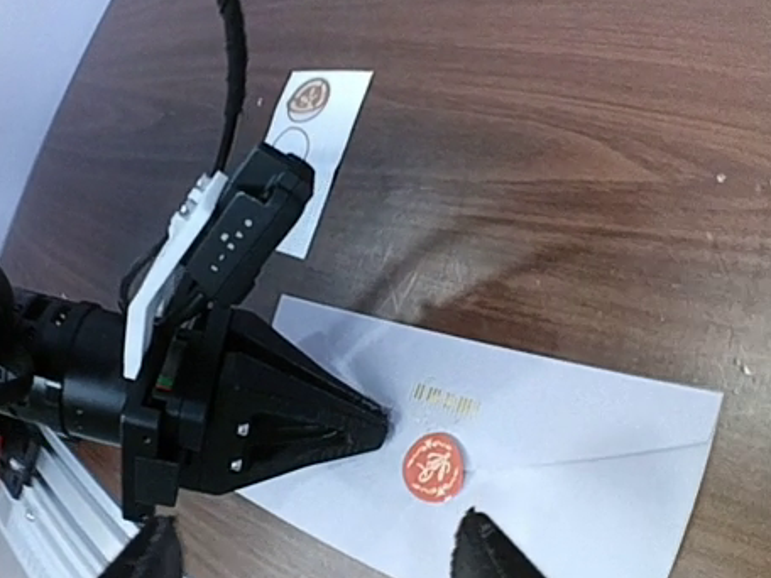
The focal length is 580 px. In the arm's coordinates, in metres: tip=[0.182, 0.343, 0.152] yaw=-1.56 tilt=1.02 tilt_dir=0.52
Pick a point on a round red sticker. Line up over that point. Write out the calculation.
Round red sticker: at (433, 470)
Spot straight below the gripper: (548, 497)
Offset right in the picture ≈ -0.050 m
Offset up in the picture ≈ 0.016 m
Picture right, in the arm's axes = (cos(yaw), sin(yaw)) = (cos(-1.56), sin(-1.56)) = (0.011, -1.000)
Picture up, in the arm's axes = (-sin(yaw), cos(yaw)) = (1.000, 0.011)
Move = offset right × picture right + offset up × picture up = -0.050 × (0.011, -1.000) + 0.016 × (1.000, 0.011) = (0.015, 0.050) m
Target = tip + move = (0.182, 0.343) + (0.015, 0.050) = (0.197, 0.393) m
Distance to move = √(0.015² + 0.050²) = 0.052 m
Lined up to begin with (within 0.02 m)? 0.052 ≥ 0.02, so no
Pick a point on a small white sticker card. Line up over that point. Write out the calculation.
Small white sticker card: at (318, 109)
Spot straight below the gripper: (548, 497)
Offset right in the picture ≈ -0.103 m
Offset up in the picture ≈ 0.221 m
Picture right, in the arm's axes = (cos(yaw), sin(yaw)) = (cos(-1.56), sin(-1.56)) = (0.011, -1.000)
Picture up, in the arm's axes = (-sin(yaw), cos(yaw)) = (1.000, 0.011)
Move = offset right × picture right + offset up × picture up = -0.103 × (0.011, -1.000) + 0.221 × (1.000, 0.011) = (0.220, 0.105) m
Target = tip + move = (0.182, 0.343) + (0.220, 0.105) = (0.402, 0.448) m
Distance to move = √(0.220² + 0.105²) = 0.244 m
Lined up to begin with (within 0.02 m)? 0.244 ≥ 0.02, so no
